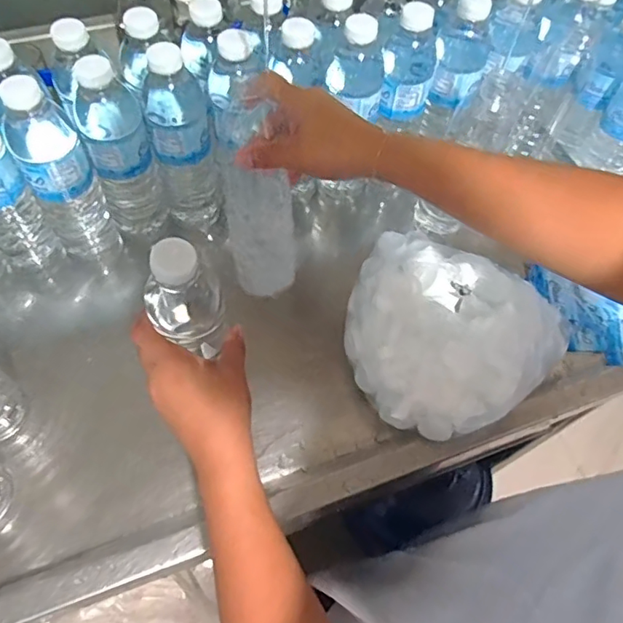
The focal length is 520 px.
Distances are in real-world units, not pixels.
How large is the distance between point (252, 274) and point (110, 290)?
0.181m

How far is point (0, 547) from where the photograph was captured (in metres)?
0.467

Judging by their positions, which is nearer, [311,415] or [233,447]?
[233,447]

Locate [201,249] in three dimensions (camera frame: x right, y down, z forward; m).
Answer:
(-0.131, -0.074, 0.619)

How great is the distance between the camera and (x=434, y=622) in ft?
1.035

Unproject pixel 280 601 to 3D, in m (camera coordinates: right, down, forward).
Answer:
(-0.019, 0.183, 0.328)

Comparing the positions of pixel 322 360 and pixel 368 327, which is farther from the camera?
pixel 322 360

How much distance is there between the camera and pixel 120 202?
569 millimetres

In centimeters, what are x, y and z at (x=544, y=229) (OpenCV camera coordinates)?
(16.7, -5.9, 37.8)

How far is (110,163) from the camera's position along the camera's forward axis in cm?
50.3

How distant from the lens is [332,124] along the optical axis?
0.419 m

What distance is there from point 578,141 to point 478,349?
0.403 meters

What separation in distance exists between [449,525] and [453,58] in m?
0.825

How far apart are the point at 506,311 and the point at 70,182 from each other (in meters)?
0.431

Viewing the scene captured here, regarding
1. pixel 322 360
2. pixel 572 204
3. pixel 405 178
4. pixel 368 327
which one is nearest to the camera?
pixel 572 204

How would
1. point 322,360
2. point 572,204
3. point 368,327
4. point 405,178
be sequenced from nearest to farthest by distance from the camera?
point 572,204
point 405,178
point 368,327
point 322,360

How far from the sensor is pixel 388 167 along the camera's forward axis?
415 millimetres

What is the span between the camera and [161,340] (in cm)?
39.6

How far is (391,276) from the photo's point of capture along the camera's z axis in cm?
52.1

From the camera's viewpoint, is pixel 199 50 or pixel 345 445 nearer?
pixel 345 445

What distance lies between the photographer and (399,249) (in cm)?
57.4

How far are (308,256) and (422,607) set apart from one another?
15.49 inches

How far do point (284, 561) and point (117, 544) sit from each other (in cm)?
17.9
